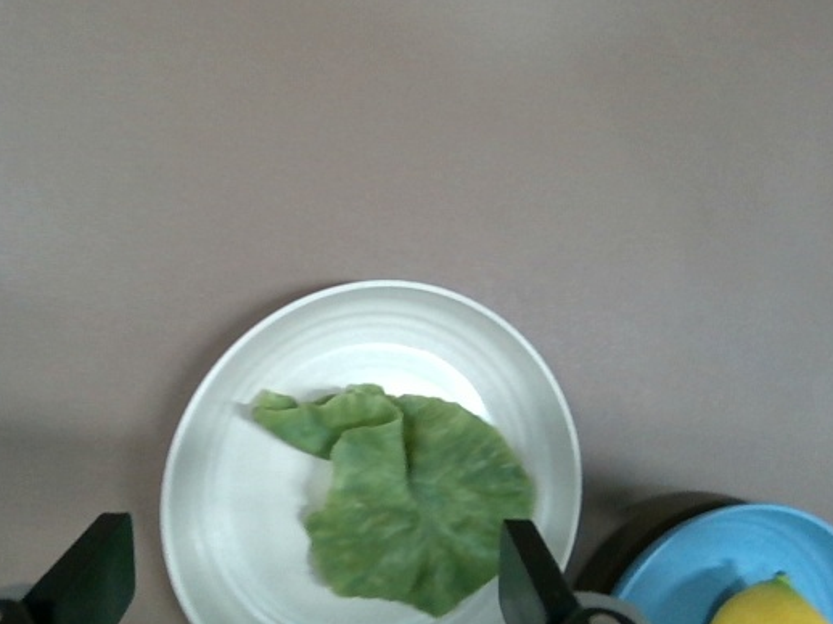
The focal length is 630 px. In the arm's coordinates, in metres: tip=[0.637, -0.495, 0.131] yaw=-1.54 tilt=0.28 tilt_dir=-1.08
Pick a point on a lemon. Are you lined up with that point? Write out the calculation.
Lemon: at (767, 610)
Going straight down, the gripper lands at: (267, 456)
Offset right in the image: about 0.258 m
Offset up in the image: about -0.094 m
Image right, in the arm's axes = (cos(yaw), sin(yaw)) = (cos(-1.54), sin(-1.54)) = (0.031, -1.000)
Image up, in the arm's axes = (-sin(yaw), cos(yaw)) = (1.000, 0.031)
Move = offset right * image right + offset up * image up = 0.258 * (0.031, -1.000) + (-0.094) * (1.000, 0.031) = (-0.086, -0.261) m
Goal = tip + move = (0.637, -0.495) + (-0.086, -0.261) = (0.551, -0.756) m
Distance to move = sqrt((-0.086)^2 + (-0.261)^2) = 0.275 m
Lined up (within 0.02 m)? 0.275 >= 0.02, so no
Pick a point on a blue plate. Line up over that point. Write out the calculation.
Blue plate: at (732, 547)
Going straight down, the gripper lands at: (267, 456)
Offset right in the image: about 0.255 m
Offset up in the image: about -0.067 m
Image right, in the arm's axes = (cos(yaw), sin(yaw)) = (cos(-1.54), sin(-1.54)) = (0.031, -1.000)
Image up, in the arm's axes = (-sin(yaw), cos(yaw)) = (1.000, 0.031)
Move = offset right * image right + offset up * image up = 0.255 * (0.031, -1.000) + (-0.067) * (1.000, 0.031) = (-0.059, -0.257) m
Goal = tip + move = (0.637, -0.495) + (-0.059, -0.257) = (0.578, -0.752) m
Distance to move = sqrt((-0.059)^2 + (-0.257)^2) = 0.264 m
Already lined up (within 0.02 m)? 0.264 >= 0.02, so no
